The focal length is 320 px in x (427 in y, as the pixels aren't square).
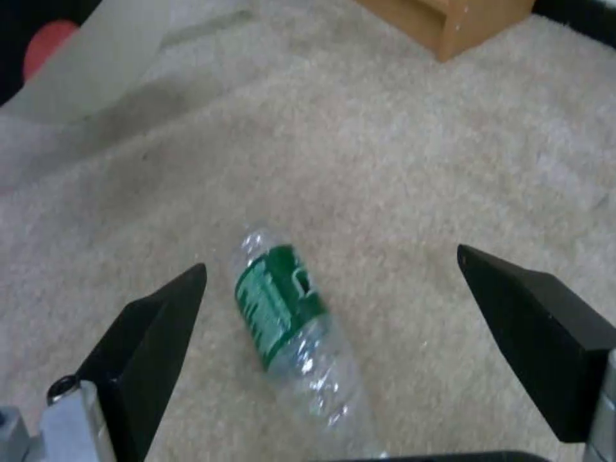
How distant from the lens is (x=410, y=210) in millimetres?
354

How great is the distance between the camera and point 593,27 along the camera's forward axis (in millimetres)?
592

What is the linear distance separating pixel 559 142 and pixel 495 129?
0.274 feet

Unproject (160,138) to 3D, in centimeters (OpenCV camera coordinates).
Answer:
(-18.8, -8.5, 40.4)

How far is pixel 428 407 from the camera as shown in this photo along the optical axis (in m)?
0.25

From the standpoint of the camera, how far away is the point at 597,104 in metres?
0.48

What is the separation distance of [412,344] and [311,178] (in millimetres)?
179

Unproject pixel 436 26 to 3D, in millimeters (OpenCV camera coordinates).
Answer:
(216, -251, 529)

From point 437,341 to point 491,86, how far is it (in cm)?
37.3

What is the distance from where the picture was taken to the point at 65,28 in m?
0.15

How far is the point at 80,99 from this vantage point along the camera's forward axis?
24.4 cm

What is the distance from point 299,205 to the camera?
0.35 m

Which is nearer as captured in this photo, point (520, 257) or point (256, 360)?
point (256, 360)

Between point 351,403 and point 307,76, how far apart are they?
0.39 meters

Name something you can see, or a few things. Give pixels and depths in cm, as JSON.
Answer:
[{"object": "bottle", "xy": [289, 314], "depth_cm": 21.8}]

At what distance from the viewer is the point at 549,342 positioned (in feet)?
0.27

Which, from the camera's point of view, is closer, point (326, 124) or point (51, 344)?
point (51, 344)
